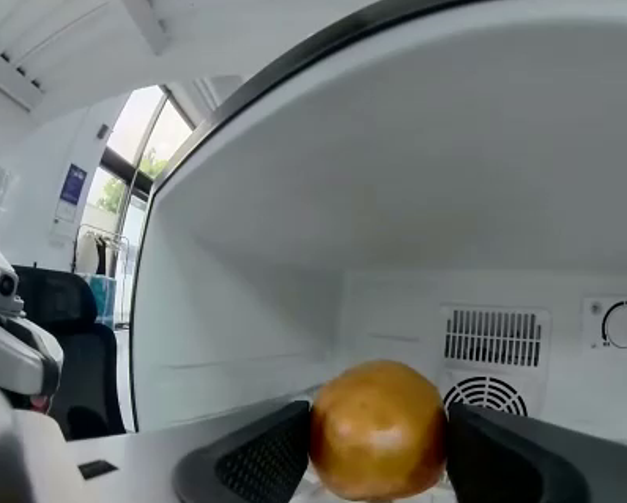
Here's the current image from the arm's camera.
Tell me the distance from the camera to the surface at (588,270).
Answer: 0.110 meters
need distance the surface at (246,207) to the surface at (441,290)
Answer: 0.184 meters
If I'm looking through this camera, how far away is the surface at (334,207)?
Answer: 0.114 meters
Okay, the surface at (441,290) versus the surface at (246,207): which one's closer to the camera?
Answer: the surface at (246,207)
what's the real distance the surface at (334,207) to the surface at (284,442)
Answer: 0.100 meters
